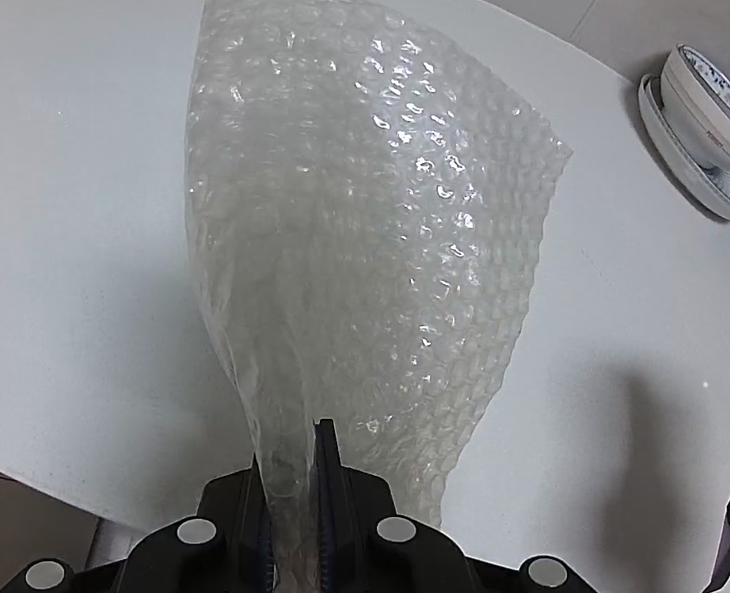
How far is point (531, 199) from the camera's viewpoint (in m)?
0.18

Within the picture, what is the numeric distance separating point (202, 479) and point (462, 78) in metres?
0.20

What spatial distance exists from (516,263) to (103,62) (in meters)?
0.30

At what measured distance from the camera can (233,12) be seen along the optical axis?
0.16m

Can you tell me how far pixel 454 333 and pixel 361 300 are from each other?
3.3 cm

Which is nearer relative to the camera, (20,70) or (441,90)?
(441,90)

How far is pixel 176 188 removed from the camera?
0.26m

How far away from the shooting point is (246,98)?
0.490 feet

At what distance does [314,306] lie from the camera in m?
0.14

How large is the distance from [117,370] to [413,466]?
0.476ft

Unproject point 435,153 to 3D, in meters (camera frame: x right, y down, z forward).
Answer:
(0.026, -0.051, 0.168)

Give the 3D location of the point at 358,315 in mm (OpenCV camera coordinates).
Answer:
(-2, 6, 146)

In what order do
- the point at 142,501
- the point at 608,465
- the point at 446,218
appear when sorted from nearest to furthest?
the point at 446,218
the point at 142,501
the point at 608,465

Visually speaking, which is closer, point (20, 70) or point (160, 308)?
point (160, 308)

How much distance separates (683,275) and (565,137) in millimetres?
158

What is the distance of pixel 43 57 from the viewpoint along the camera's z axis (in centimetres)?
27.2

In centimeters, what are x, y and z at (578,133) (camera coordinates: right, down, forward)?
(19.7, -14.7, 39.6)

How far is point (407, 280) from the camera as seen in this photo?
15.4 cm

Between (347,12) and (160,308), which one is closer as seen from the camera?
(347,12)

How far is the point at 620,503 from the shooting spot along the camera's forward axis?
254 mm

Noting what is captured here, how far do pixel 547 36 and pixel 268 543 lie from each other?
1.877 ft

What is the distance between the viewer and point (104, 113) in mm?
264

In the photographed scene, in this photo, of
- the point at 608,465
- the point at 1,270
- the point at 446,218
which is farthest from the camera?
the point at 608,465
